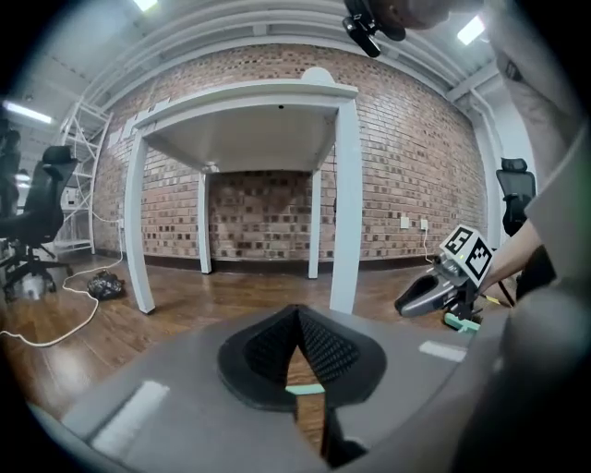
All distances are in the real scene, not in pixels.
What's the distance between the spot at column 372, row 266 and the spot at column 289, row 247? No need to be exact.

In the real scene, the spot at column 372, row 266 and the spot at column 289, row 247 are separated by 26 inches, point to point.

Along the viewing direction, how far away is the spot at column 244, row 201? No need to be exact.

Relative to the camera, the spot at column 244, row 201 sits at a depth of 35 inches.

Could you tell me how far apart the spot at column 189, row 323 and the spot at column 244, row 201 really are? No need to be exact.

The real-world distance between the spot at column 189, row 323 and the spot at column 244, row 201 is approximately 29 inches.

